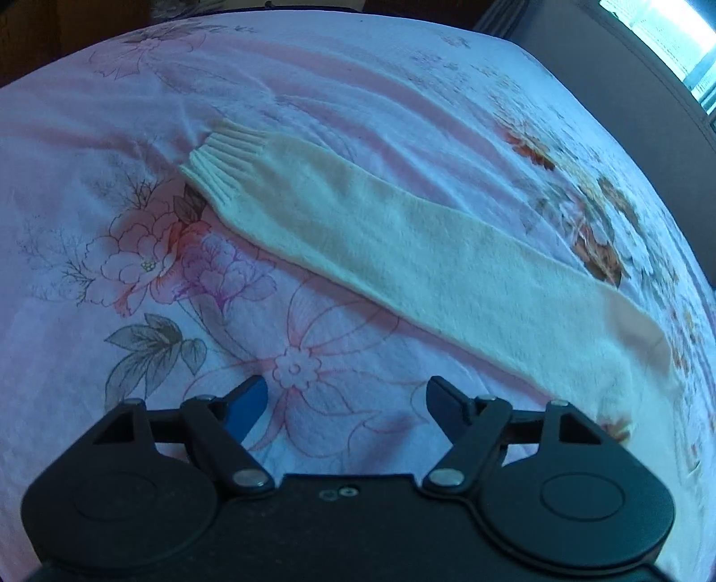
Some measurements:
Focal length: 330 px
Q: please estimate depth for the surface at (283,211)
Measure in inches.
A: about 7.4 in
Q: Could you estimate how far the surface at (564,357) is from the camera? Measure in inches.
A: about 8.3 in
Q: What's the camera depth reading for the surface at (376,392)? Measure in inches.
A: about 6.2 in
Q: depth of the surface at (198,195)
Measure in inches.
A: about 7.0 in
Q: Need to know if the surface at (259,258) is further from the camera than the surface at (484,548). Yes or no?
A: yes
